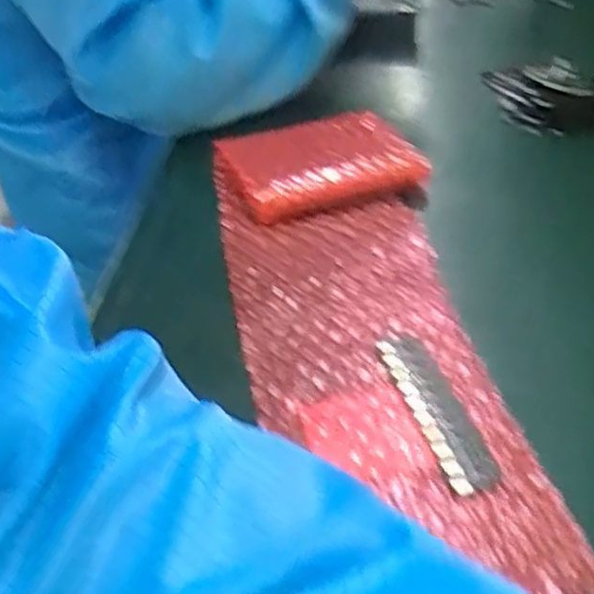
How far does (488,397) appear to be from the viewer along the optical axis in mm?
361

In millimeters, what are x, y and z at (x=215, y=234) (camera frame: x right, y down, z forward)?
(-65, -50, 575)

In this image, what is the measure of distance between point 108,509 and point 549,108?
47.6 cm

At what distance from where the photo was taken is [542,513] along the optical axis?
0.312 m

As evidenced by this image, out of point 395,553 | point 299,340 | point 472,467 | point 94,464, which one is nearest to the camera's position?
point 395,553

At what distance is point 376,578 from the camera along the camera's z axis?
18.9cm

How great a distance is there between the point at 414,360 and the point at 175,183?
0.280 metres

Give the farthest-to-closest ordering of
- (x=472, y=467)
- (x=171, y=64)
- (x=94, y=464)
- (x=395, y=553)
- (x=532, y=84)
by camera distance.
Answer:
(x=532, y=84) → (x=171, y=64) → (x=472, y=467) → (x=94, y=464) → (x=395, y=553)

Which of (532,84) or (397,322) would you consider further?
(532,84)

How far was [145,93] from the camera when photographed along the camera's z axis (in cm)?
53.9

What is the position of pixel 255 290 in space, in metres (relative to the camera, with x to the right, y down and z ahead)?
(-0.024, -0.004, 0.425)

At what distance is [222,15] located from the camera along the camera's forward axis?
1.722 ft

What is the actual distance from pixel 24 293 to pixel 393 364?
0.615 feet

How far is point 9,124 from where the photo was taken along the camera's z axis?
2.388 feet

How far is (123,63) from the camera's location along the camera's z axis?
52.7cm

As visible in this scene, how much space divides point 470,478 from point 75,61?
0.431 meters

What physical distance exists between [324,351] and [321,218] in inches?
4.35

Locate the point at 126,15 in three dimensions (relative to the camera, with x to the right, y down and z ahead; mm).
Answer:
(-121, -199, 513)

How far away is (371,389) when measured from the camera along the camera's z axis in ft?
1.208

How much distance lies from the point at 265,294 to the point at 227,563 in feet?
0.732

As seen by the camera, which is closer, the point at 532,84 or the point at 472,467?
the point at 472,467

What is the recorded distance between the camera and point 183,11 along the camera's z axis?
0.506 m

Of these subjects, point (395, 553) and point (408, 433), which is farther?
point (408, 433)
